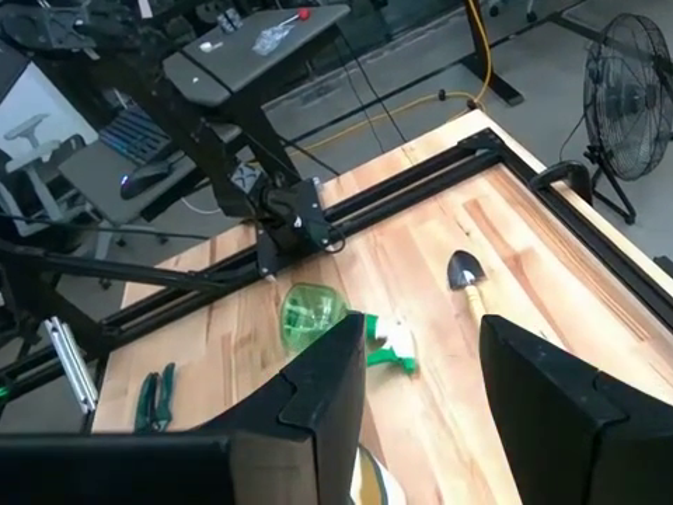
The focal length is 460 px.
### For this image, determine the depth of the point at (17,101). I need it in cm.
315.4 centimetres

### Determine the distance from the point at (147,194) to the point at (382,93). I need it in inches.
98.9 inches

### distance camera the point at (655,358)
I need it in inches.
16.2 inches

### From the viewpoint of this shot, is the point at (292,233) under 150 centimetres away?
yes

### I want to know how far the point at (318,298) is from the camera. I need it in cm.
57.6 centimetres

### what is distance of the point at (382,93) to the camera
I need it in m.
3.255 metres

